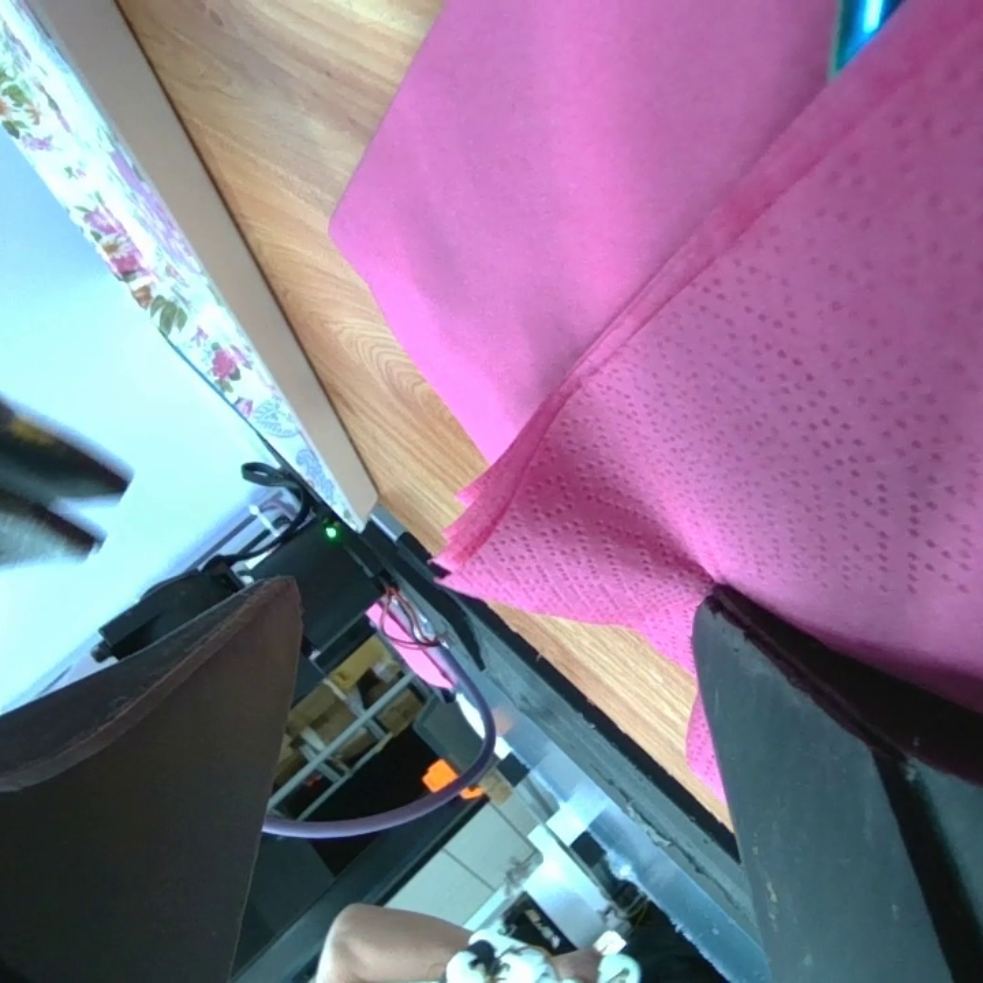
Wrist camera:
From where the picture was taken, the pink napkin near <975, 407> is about 69 millimeters away.
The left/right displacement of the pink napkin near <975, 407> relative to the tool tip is 38 millimeters to the right.
